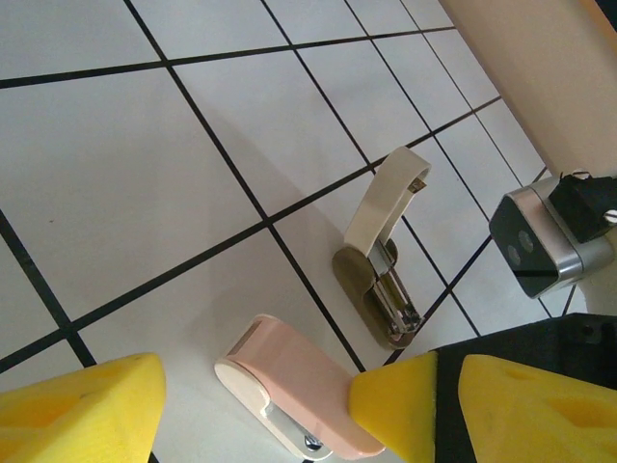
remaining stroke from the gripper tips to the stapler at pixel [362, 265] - 99 millimeters
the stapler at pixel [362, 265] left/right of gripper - right
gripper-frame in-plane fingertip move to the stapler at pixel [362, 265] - 27 millimeters right and 29 millimeters down
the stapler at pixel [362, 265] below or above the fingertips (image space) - above
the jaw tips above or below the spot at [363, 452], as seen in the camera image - above
